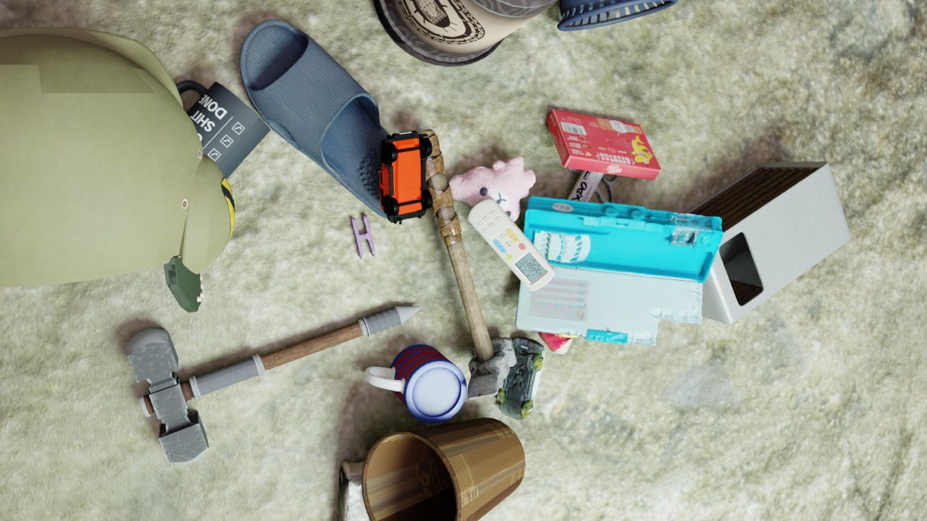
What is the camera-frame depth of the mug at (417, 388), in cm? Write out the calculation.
Edge pixels: (372, 366), (446, 420)
Actual size across the view ≈ 10.9 cm
Size in the image = sqrt((446 - 372)^2 + (420 - 366)^2) = 92 px
Focal length ≈ 660 px
Depth = focal length * actual size / size in the image = 660 * 10.9 / 92 = 78.2 cm
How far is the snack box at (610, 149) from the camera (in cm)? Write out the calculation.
Edge pixels: (548, 113), (659, 174)
Actual size across the view ≈ 15.9 cm
Size in the image = sqrt((659 - 548)^2 + (174 - 113)^2) = 127 px
Depth = focal length * actual size / size in the image = 660 * 15.9 / 127 = 82.6 cm
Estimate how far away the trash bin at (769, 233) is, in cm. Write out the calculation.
Edge pixels: (702, 301), (843, 210)
Actual size across the view ≈ 23.1 cm
Size in the image = sqrt((843 - 702)^2 + (301 - 210)^2) = 168 px
Depth = focal length * actual size / size in the image = 660 * 23.1 / 168 = 90.8 cm
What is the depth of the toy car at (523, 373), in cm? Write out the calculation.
Edge pixels: (531, 339), (510, 417)
Actual size across the view ≈ 10.5 cm
Size in the image = sqrt((531 - 510)^2 + (417 - 339)^2) = 81 px
Depth = focal length * actual size / size in the image = 660 * 10.5 / 81 = 85.6 cm
